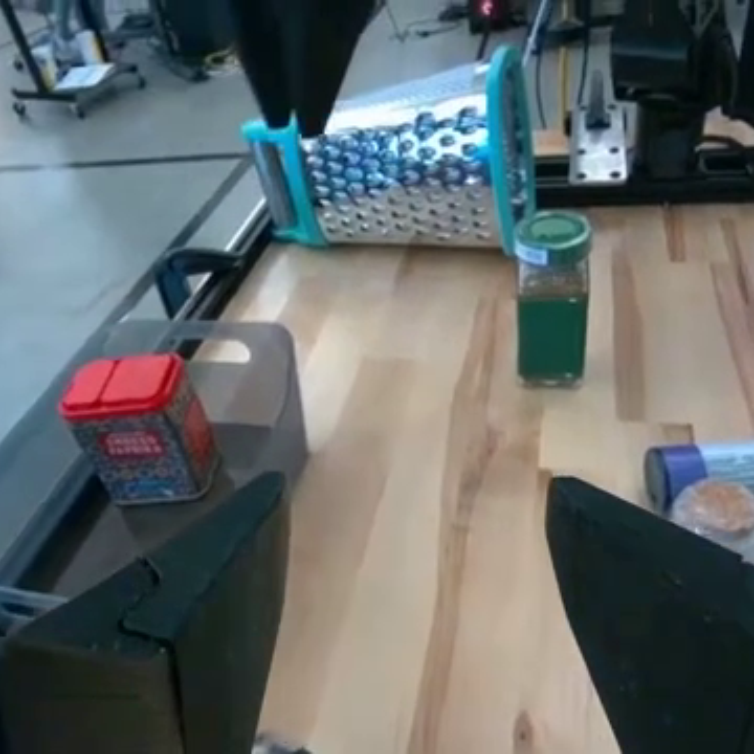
Question: Which way should the camera pan to bring the container near (130, 407) to the centre of the view, left or right?
(A) left
(B) right
Answer: A

Question: In a left-right flipped copy of this image, is the gripper to the left or right of the green-lidded jar?
(A) right
(B) left
Answer: A

